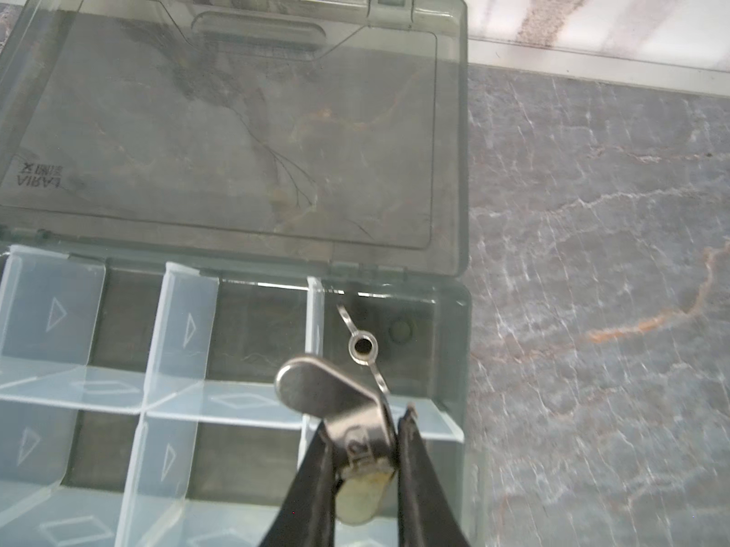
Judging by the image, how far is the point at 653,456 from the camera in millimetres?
200

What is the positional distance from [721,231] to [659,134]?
78mm

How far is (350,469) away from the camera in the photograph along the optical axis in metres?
0.087

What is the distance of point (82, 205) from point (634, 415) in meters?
0.383

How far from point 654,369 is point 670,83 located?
0.208 metres

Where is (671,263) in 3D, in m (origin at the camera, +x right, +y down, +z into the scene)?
(0.212, -0.007, 0.214)

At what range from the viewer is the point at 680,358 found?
0.681ft

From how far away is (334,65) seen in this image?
8.74 inches

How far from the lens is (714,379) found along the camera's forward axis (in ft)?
0.679

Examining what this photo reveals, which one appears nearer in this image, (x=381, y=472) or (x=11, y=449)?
(x=381, y=472)

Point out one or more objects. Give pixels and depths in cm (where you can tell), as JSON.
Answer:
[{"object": "silver wing nut", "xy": [332, 398], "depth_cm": 8.8}, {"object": "grey organiser case", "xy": [451, 332]}]

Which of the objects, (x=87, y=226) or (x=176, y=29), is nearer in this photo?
(x=87, y=226)

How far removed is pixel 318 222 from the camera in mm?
206

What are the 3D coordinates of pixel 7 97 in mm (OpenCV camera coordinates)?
(-248, -115, 211)

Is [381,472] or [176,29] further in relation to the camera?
[176,29]

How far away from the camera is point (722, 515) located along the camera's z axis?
7.81 inches

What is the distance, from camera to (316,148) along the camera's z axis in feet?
0.701

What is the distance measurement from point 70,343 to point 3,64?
0.657ft
